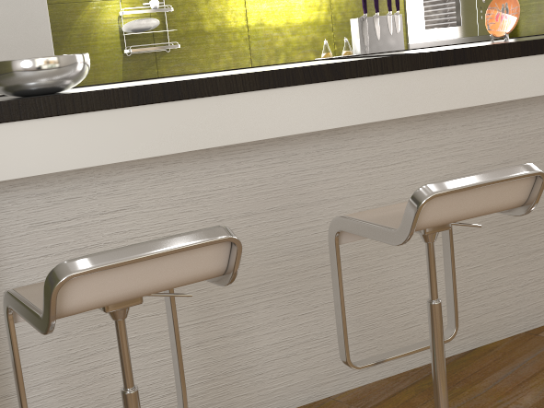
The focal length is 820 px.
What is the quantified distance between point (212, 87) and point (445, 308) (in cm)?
131

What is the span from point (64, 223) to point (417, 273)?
1.28 meters

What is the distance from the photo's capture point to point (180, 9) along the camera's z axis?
4083 mm

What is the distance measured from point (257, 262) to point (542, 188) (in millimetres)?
972

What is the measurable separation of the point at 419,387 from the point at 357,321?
0.31 meters

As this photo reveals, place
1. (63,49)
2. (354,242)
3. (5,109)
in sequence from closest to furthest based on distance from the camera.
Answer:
(5,109) → (354,242) → (63,49)

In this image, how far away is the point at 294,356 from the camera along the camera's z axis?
2.74 m

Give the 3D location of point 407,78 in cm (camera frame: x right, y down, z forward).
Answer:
(43, -40, 256)

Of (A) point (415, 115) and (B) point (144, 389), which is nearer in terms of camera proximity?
(B) point (144, 389)

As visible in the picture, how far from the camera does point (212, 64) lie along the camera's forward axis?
13.8 feet

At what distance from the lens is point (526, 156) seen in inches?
122

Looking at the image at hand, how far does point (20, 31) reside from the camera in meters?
3.31

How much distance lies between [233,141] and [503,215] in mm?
1277

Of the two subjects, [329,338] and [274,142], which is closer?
[274,142]

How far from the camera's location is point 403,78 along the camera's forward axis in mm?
2556

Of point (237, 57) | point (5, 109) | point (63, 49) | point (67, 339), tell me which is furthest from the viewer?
point (237, 57)

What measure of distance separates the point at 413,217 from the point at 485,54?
3.46ft

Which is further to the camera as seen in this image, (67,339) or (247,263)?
(247,263)

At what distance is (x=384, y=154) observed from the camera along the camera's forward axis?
110 inches

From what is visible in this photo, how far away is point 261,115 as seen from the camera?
2.35 meters

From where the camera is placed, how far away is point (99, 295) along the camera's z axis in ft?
5.16

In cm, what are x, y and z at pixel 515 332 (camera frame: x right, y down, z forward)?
(95, 50, 319)

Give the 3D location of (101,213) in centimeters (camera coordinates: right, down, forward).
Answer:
(-49, 3, 238)
